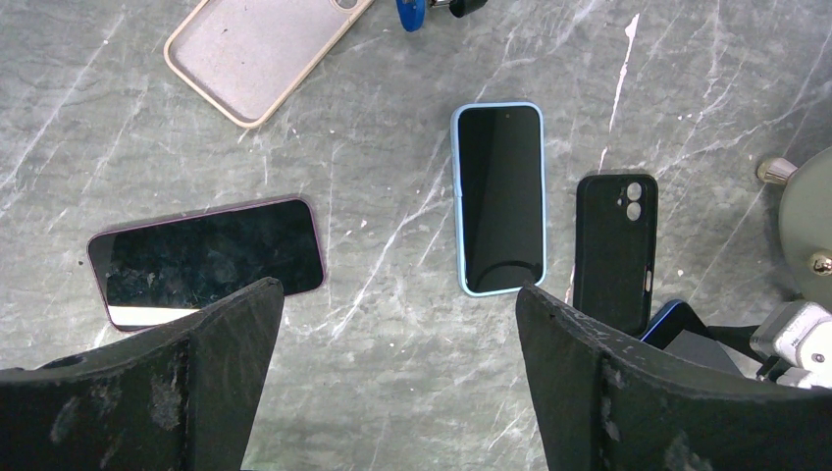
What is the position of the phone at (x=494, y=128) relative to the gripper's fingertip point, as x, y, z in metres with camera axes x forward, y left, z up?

(0.179, -0.068, 0.103)

